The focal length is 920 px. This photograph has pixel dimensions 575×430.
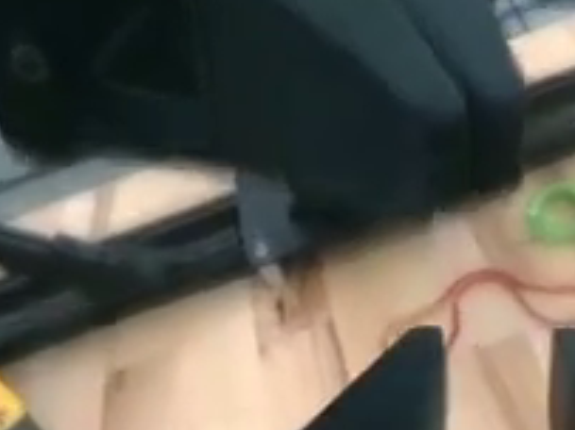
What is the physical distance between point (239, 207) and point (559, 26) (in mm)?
298

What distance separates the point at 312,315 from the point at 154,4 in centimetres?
42.4

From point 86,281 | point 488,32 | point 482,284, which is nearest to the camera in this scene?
point 488,32

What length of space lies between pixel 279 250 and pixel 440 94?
49.0cm

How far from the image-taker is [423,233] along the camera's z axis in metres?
0.557

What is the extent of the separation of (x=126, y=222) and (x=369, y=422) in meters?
0.613

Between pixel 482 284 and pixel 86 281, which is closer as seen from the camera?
pixel 482 284

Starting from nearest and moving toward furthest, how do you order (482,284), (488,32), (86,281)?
(488,32) → (482,284) → (86,281)

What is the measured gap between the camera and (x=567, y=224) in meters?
0.515

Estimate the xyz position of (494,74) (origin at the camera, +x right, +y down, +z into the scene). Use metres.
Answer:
(0.018, -0.012, 0.077)

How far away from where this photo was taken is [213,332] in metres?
0.553

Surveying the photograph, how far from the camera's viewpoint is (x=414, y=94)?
0.075 m

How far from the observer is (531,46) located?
69.1 centimetres

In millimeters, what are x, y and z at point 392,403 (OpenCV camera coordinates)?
(10, 17, 81)

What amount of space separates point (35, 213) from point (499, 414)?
1.439 ft

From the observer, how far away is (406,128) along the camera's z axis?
0.250ft

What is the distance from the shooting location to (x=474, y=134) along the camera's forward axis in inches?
3.00

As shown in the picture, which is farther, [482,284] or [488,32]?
[482,284]

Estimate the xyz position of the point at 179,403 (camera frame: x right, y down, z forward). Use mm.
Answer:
(-56, 102, 514)

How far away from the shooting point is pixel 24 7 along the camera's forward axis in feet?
0.390

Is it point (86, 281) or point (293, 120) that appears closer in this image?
point (293, 120)

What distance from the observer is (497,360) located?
1.480 feet

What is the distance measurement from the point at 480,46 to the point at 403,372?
32 millimetres
